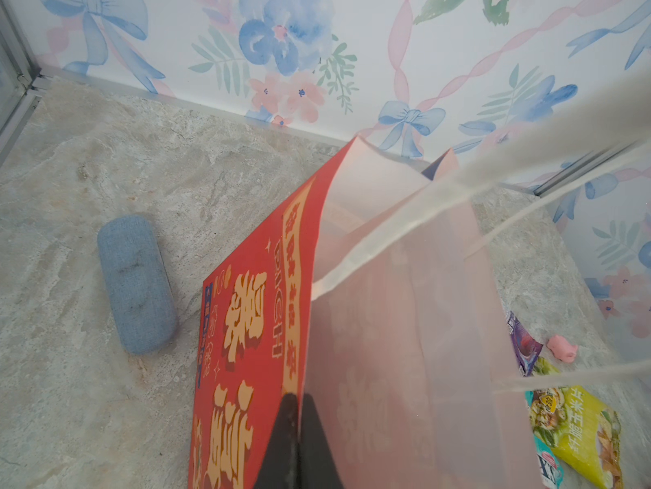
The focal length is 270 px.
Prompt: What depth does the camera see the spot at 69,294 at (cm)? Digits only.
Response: 28

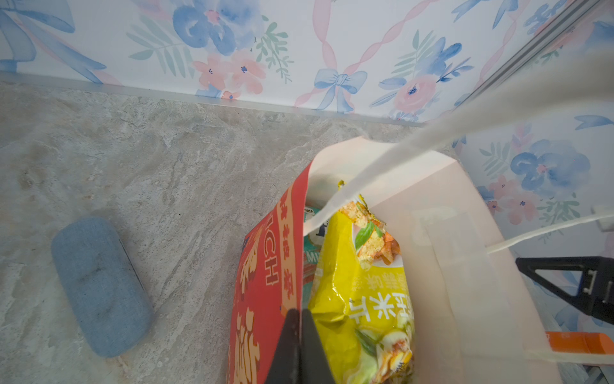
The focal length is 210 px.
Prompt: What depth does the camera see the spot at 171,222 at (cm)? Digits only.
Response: 33

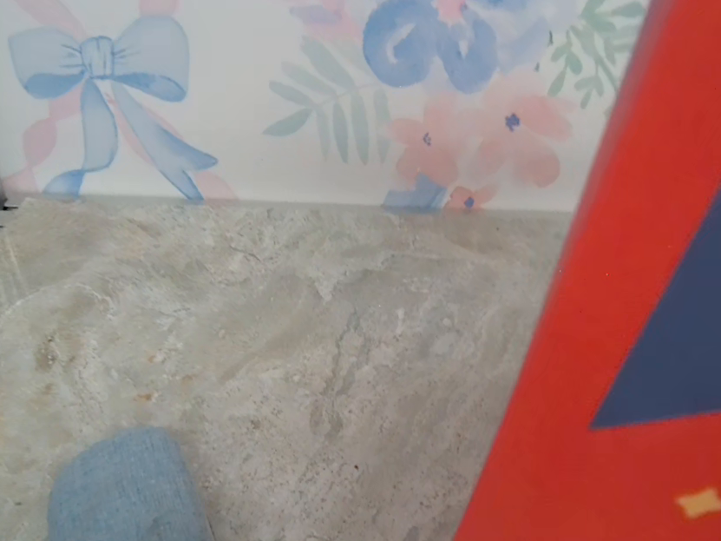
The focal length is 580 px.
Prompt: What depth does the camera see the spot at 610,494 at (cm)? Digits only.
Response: 10

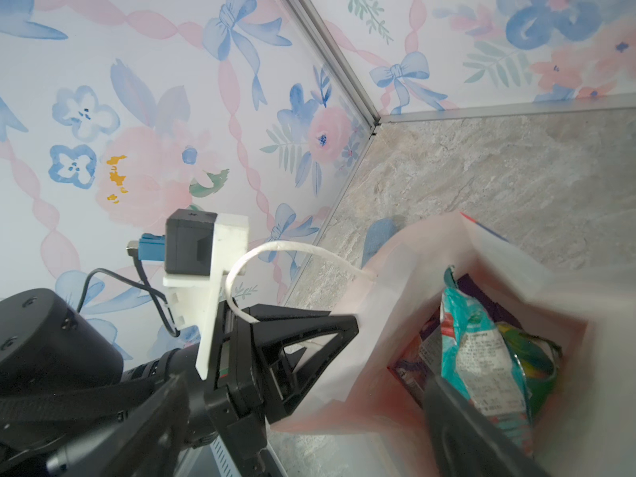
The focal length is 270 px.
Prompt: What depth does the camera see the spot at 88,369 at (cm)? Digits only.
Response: 14

